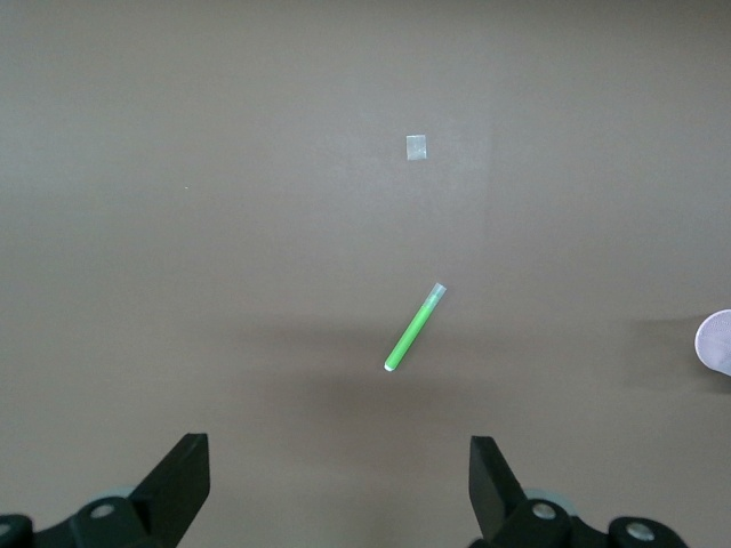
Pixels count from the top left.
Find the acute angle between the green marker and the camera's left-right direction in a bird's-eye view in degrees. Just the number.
58
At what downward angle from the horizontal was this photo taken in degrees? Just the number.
83
